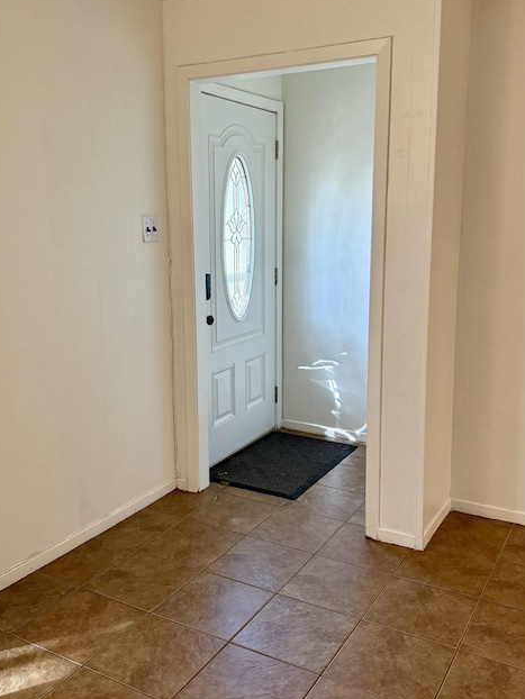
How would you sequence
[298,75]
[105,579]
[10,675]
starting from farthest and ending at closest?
[298,75]
[105,579]
[10,675]

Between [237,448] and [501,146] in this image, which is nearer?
[501,146]

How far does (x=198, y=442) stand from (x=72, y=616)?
45.4 inches

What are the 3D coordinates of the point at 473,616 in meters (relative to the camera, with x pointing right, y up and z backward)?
(0.77, -0.97, -2.45)

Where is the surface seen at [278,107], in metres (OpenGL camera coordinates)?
(0.10, 1.50, -4.01)

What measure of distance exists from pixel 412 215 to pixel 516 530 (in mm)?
1558

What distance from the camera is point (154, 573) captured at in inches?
107

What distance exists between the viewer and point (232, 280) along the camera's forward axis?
383cm

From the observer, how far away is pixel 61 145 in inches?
102

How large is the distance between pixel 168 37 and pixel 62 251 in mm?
1201

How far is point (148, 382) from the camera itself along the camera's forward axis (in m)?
3.23

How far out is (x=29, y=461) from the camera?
2.64 m

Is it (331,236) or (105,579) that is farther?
(331,236)

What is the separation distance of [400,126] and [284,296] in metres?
1.83

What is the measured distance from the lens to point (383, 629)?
7.80 feet

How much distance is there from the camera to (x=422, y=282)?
2660 mm

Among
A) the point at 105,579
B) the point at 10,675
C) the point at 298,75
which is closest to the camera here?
the point at 10,675

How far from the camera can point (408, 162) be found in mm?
2594

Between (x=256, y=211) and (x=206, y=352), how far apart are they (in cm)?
105

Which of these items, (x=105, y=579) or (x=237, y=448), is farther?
(x=237, y=448)

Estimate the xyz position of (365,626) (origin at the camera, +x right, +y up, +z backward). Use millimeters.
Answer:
(367, -982, -2395)

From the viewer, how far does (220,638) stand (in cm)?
233

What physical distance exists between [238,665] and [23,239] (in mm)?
1693
